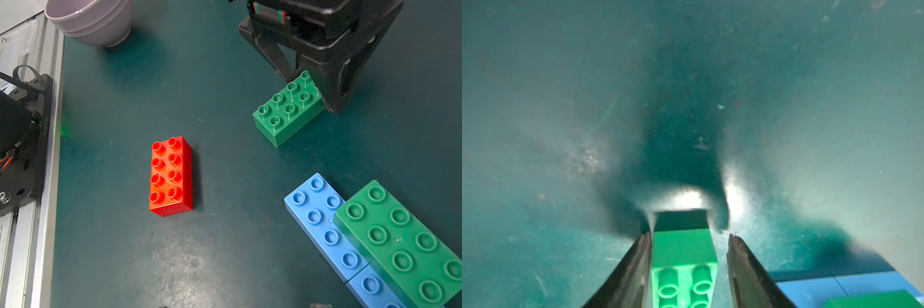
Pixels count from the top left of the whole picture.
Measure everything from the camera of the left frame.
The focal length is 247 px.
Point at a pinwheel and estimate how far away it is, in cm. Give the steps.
Position in the image: (405, 247)
Endpoints: (362, 304), (441, 241)
Apparent size = sqrt((441 - 362)**2 + (304 - 241)**2) = 101 px
Physical size ~ 5.4 cm
Distance from the camera = focal length * physical size / apparent size = 247 * 5.4 / 101 = 13.2 cm
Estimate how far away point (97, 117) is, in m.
0.314
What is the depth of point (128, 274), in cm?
21.4
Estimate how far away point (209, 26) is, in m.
0.334
